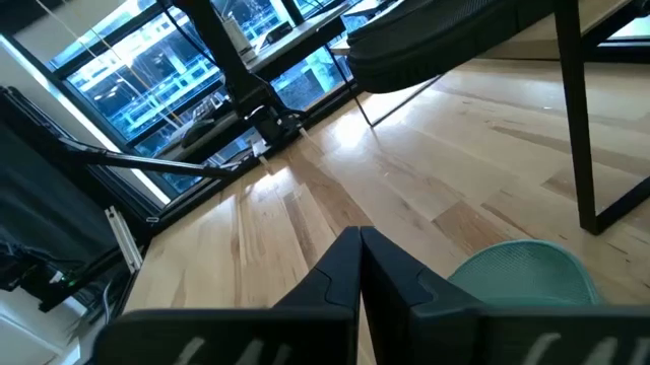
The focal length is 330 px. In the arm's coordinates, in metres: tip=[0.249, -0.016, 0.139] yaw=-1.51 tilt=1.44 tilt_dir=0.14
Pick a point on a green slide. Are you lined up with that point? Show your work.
Green slide: pixel (518, 274)
Going straight down, the gripper lands: below the image
Gap right in the image ≈ 0.049 m
Gap up in the image ≈ 0.052 m
Image right, in the arm's axes = (cos(yaw), sin(yaw)) = (cos(-1.51), sin(-1.51)) = (0.061, -0.998)
Image up, in the arm's axes = (-sin(yaw), cos(yaw)) = (0.998, 0.061)
Move = gap right · image right + gap up · image up = 0.049 · (0.061, -0.998) + 0.052 · (0.998, 0.061) = (0.055, -0.046) m
New position = tip + move = (0.249, -0.016) + (0.055, -0.046) = (0.304, -0.062) m
Distance to move = √(0.055² + (-0.046)²) = 0.072 m
Lined up (within 0.02 m)? 0.072 ≥ 0.02, so no
